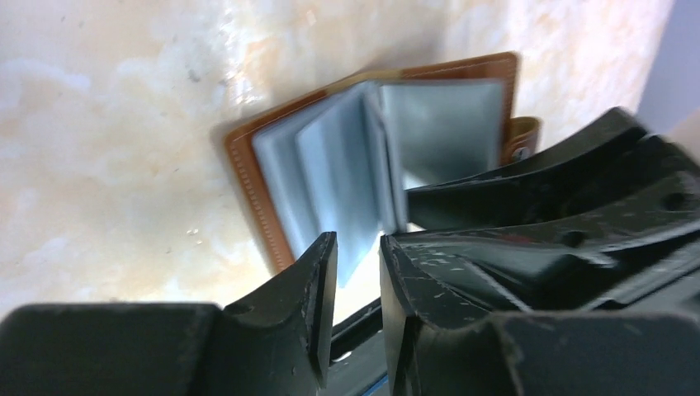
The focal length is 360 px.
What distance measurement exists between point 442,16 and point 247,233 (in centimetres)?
16.6

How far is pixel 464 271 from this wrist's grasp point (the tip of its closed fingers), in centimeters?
5.4

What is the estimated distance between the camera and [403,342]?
0.083m

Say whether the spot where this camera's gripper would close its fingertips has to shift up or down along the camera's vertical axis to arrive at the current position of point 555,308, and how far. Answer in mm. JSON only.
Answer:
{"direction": "down", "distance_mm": 28}

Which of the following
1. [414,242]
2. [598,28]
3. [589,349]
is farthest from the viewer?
[598,28]

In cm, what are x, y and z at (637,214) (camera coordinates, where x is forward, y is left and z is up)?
(12.8, -10.2, -0.6)

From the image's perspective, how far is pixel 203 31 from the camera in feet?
0.440

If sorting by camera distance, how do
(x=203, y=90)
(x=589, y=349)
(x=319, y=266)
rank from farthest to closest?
(x=203, y=90), (x=319, y=266), (x=589, y=349)

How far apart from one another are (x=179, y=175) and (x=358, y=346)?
0.643 feet

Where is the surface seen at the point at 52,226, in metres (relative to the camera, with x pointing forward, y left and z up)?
(0.126, 0.109, -0.010)

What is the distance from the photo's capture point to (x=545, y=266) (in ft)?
0.496

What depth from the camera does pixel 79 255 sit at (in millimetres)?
135

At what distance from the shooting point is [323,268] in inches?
4.27

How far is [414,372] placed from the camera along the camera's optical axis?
6.6 centimetres

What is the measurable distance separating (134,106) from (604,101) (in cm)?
48.0

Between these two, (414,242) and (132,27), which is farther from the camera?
(414,242)

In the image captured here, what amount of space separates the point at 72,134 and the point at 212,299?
0.098 m

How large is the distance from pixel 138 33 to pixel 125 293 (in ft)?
0.343

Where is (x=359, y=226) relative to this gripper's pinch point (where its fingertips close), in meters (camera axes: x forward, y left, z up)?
(0.054, -0.002, 0.003)

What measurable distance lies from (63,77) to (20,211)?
4.8 cm

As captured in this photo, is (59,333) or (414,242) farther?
(414,242)

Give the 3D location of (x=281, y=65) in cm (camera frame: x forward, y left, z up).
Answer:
(15.8, 3.3, 5.9)

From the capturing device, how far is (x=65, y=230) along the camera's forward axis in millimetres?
129

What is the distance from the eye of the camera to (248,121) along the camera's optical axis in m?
0.157

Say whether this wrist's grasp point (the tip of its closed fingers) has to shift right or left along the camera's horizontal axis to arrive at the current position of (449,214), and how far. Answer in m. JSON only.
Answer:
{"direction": "right", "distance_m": 0.051}

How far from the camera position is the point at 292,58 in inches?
6.29
